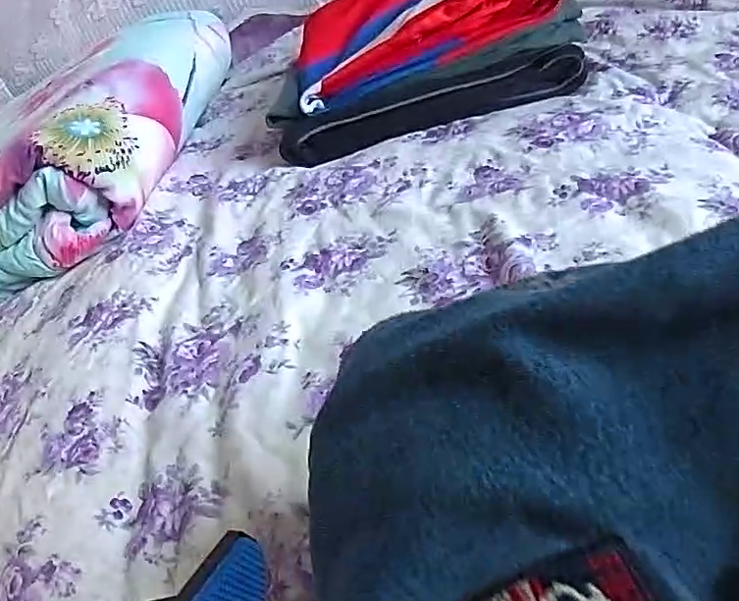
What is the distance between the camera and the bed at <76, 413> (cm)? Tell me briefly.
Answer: Depth: 28.5 cm.
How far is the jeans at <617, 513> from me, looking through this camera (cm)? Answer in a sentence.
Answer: It's about 10.3 cm away.
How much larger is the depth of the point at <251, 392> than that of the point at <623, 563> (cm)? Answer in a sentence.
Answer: My estimate is 17.3 cm.
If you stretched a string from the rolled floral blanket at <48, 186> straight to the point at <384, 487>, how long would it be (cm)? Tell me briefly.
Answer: Just about 42.1 cm.
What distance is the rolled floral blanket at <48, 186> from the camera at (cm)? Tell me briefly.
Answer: Somewhere near 42.6 cm.
